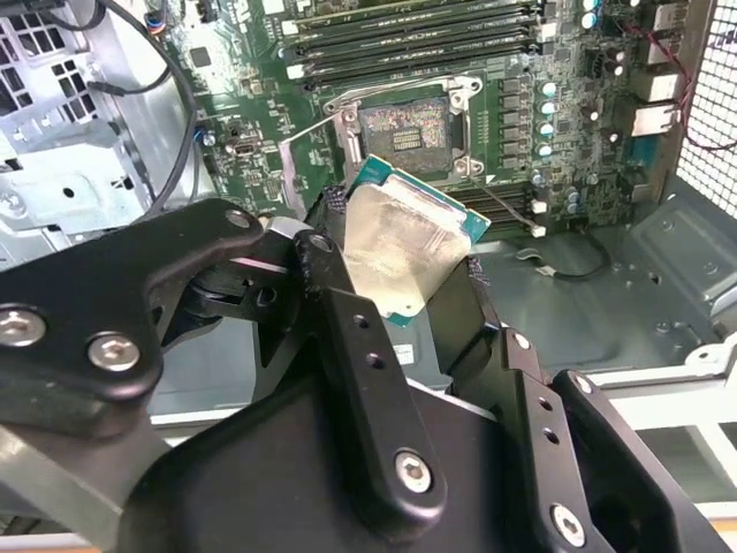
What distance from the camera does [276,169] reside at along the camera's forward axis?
326 mm

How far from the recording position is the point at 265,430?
64mm

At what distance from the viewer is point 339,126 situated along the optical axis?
0.300 m

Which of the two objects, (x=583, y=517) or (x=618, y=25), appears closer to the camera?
(x=583, y=517)

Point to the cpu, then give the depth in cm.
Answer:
(397, 236), 14.4 cm

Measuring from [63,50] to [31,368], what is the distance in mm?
314

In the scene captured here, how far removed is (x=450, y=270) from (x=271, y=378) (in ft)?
0.246

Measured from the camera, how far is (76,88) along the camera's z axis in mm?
291

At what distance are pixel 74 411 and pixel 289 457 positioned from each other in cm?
2.7

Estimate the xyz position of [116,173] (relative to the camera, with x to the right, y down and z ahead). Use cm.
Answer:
(-13.4, -5.4, 24.3)

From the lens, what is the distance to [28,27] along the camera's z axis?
0.258m

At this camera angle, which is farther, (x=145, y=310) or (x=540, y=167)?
(x=540, y=167)

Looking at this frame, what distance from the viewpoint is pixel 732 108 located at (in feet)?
0.746

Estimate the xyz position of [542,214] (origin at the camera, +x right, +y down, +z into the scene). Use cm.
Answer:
(12.6, -4.3, 32.5)

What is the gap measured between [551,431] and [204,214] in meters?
0.082

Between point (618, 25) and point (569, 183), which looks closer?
point (618, 25)

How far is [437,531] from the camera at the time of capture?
63 millimetres

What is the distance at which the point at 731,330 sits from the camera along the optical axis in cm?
21.7
